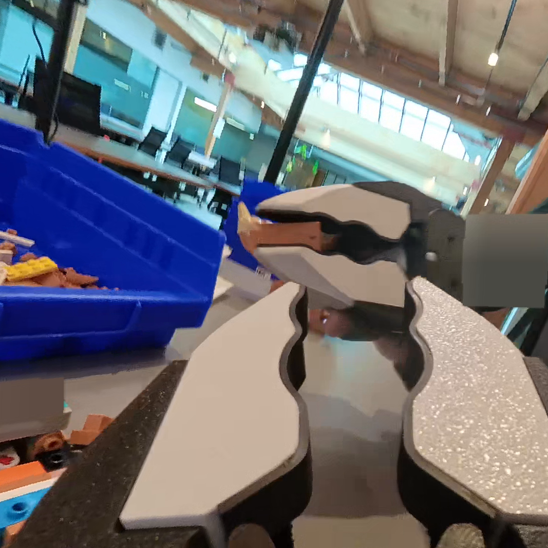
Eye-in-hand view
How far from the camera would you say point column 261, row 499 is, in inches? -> About 2.6 inches.
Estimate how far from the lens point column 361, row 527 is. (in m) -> About 0.216 metres.
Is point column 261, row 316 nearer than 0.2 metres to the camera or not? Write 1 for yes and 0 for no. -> 1
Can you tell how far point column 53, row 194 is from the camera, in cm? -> About 47.4 centimetres.
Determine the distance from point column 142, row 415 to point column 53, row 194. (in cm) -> About 44.2 centimetres.
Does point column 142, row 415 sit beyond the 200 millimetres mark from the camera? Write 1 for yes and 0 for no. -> 0
